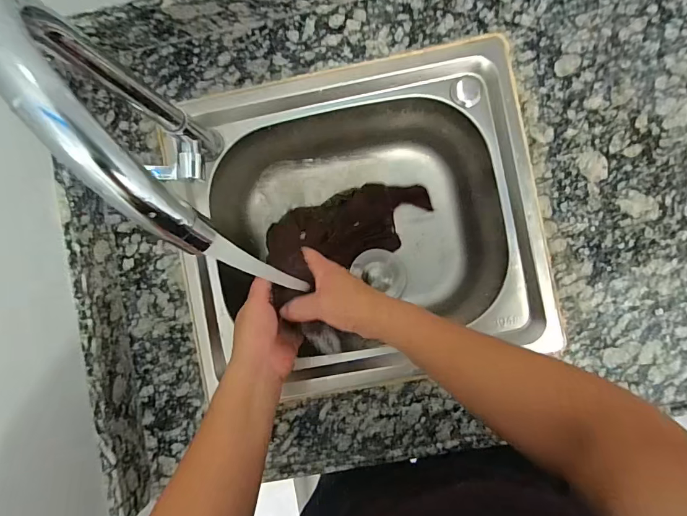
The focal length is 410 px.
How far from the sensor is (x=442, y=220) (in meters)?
0.605

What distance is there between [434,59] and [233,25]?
24.2cm

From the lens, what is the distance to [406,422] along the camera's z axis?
472 mm

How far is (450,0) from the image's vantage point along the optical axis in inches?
18.67

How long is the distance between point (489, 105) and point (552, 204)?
0.445 ft

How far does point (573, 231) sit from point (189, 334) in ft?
1.516

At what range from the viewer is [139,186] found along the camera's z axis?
0.194 meters

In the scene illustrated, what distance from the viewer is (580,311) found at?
46.4 cm

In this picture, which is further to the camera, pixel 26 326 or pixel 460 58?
pixel 26 326

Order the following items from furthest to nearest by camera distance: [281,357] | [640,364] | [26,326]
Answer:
[26,326]
[640,364]
[281,357]

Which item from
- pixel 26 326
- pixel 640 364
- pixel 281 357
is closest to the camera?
pixel 281 357

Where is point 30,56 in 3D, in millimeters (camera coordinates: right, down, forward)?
(-132, -85, 173)

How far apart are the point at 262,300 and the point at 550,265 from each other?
32.3 cm

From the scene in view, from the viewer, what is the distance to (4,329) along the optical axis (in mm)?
537

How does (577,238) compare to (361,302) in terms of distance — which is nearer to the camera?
(361,302)

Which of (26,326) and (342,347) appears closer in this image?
(342,347)

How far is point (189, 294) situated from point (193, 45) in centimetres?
29.7

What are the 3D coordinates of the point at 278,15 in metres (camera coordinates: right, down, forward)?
(-0.076, -0.286, 0.484)

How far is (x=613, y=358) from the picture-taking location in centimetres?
45.8

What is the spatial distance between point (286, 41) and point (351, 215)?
0.812ft

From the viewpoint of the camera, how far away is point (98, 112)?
1.643ft

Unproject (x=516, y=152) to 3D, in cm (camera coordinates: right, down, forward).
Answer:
(19.8, -12.1, 46.8)

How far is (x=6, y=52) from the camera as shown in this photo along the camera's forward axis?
6.58 inches
